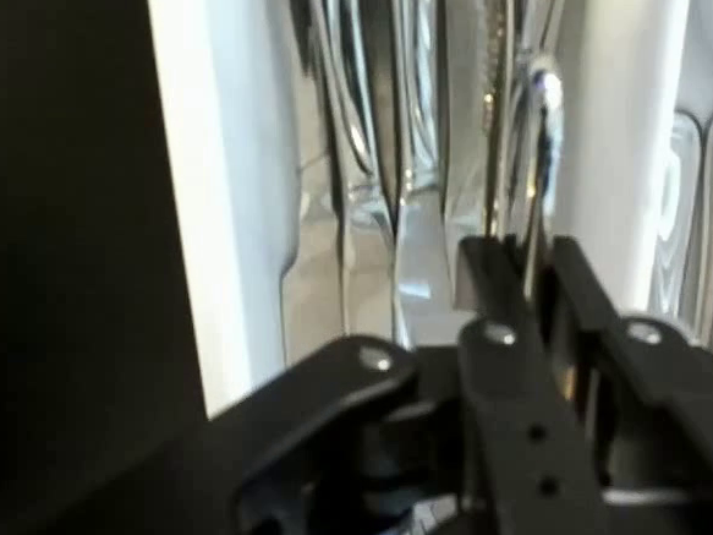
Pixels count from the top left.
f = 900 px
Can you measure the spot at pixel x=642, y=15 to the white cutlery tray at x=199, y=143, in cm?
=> 9 centimetres
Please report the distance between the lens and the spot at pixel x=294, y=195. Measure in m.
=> 0.22 metres
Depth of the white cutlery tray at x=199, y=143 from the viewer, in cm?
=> 18 centimetres
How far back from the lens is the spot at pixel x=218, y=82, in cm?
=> 18 centimetres
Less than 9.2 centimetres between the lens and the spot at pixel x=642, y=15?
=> no
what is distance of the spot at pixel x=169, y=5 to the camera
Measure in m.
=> 0.17 metres
